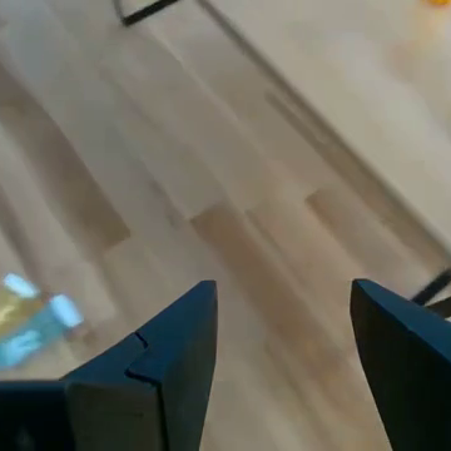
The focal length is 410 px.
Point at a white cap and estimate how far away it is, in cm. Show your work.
Location: (64, 308)
Edges: (56, 296), (76, 326)
Size in the image = sqrt((76 - 56)^2 + (326 - 296)^2) = 36 px
Real size ≈ 3.0 cm
Depth = focal length * real size / size in the image = 410 * 3.0 / 36 = 34.2 cm
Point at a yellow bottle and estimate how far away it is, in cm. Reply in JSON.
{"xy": [16, 302], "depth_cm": 32.1}
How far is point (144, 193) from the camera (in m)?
0.361
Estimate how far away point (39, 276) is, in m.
0.331
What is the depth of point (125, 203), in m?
0.357
